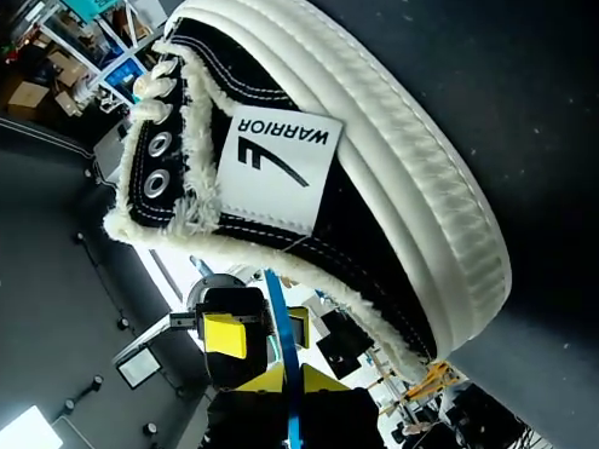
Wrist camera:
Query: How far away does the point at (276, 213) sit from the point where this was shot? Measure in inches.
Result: About 2.9 in.
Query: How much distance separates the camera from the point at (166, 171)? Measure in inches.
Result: It's about 3.3 in away.
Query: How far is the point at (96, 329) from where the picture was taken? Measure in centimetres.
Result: Close to 193.2 cm.
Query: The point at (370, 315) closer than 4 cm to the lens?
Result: no
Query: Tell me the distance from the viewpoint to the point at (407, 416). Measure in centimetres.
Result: I'd say 201.6 cm.
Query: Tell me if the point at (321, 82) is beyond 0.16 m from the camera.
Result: no
